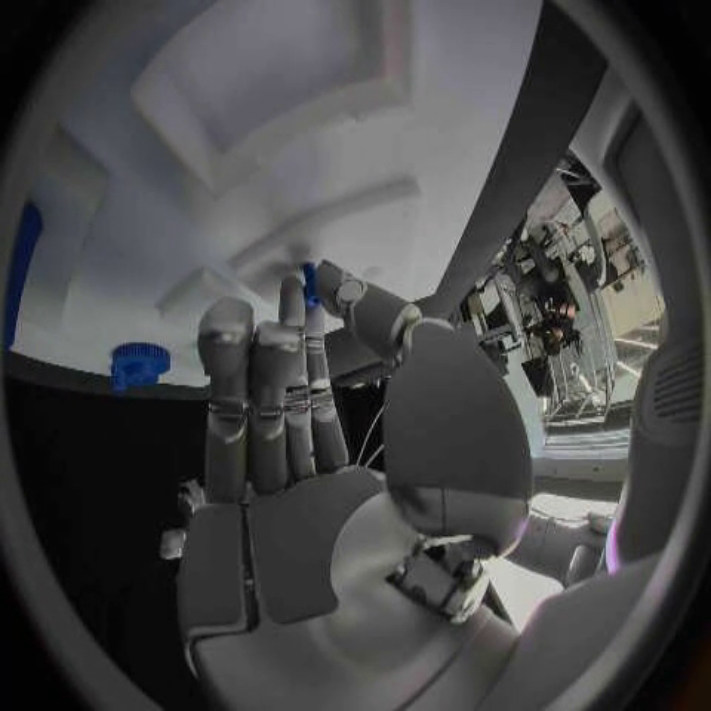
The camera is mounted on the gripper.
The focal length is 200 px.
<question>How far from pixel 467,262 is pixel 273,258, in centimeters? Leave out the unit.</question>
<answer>21.1</answer>
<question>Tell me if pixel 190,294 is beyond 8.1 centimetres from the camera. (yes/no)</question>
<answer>yes</answer>
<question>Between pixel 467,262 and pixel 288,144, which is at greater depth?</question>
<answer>pixel 467,262</answer>
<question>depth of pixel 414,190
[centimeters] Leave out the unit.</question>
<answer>9.5</answer>
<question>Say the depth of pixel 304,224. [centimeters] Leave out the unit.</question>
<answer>9.6</answer>
